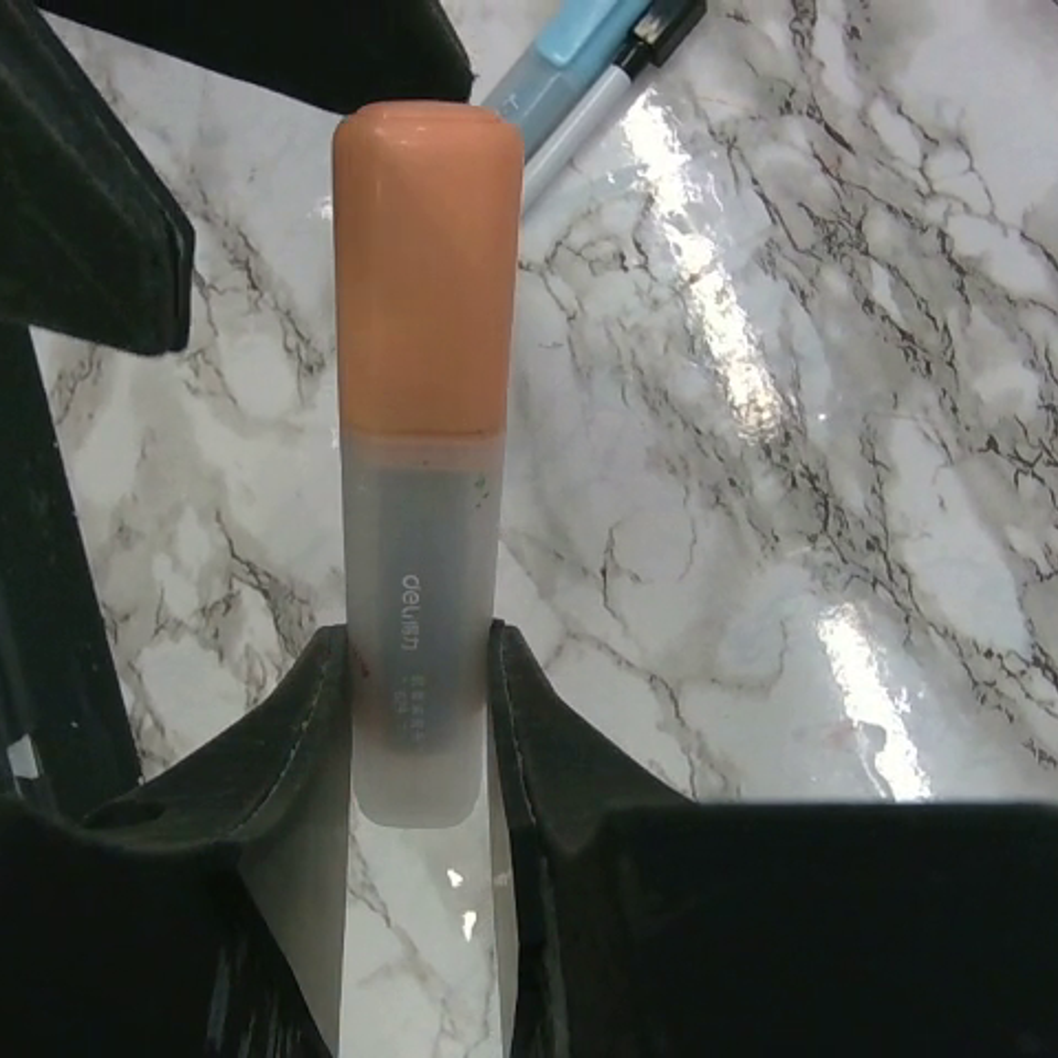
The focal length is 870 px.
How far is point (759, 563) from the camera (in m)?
0.269
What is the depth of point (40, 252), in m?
0.070
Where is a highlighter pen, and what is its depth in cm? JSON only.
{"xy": [426, 175], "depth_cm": 10.1}
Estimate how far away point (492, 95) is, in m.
0.286
